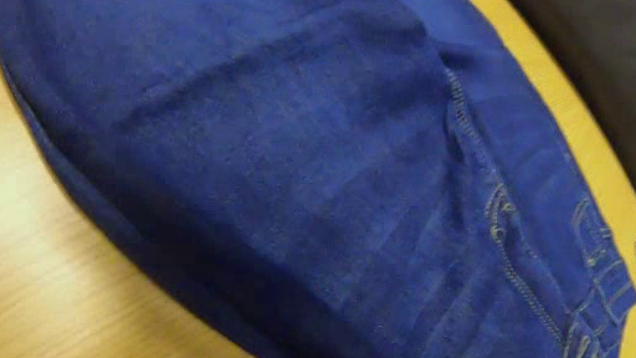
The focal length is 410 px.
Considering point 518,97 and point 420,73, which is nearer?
point 420,73

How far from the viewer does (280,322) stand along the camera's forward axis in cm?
12.5

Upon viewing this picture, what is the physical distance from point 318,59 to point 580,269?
0.24 metres

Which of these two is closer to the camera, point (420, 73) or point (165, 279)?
point (165, 279)

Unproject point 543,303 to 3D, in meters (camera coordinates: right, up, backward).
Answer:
(0.128, -0.081, -0.191)

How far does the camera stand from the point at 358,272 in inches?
5.54

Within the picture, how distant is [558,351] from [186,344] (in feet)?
0.65

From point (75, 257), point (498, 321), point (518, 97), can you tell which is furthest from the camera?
point (518, 97)

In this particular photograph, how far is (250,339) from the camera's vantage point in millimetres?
125

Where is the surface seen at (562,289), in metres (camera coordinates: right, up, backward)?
(0.156, -0.079, -0.210)

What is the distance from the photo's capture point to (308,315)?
12.6cm

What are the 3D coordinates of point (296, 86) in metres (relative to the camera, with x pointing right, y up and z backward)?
(-0.010, 0.042, -0.156)

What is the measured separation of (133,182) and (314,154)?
0.221ft

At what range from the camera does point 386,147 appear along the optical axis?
0.17 m

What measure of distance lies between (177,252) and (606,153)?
528 millimetres

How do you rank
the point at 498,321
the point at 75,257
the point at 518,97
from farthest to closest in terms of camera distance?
1. the point at 518,97
2. the point at 498,321
3. the point at 75,257

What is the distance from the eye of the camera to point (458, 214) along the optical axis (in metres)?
0.18

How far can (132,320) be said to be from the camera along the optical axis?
10.9 centimetres

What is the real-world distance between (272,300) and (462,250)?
97mm

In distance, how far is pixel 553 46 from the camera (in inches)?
18.82

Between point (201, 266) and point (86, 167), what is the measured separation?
57 millimetres

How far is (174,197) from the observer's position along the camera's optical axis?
12.2 cm

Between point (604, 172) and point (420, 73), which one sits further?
point (604, 172)
